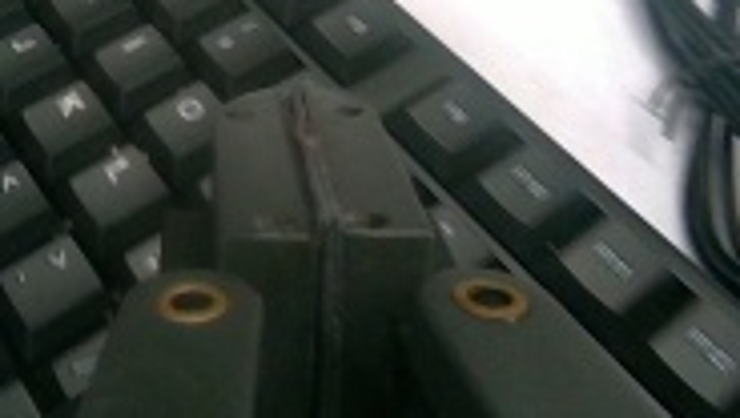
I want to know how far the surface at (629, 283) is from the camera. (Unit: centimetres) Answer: 15.6 centimetres
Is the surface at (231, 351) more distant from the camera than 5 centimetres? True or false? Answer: true
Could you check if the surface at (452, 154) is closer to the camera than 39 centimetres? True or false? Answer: true
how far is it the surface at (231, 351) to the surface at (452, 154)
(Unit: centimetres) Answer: 10.3 centimetres
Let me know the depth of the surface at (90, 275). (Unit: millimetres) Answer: 143 millimetres
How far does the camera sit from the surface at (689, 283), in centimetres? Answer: 15.9 centimetres
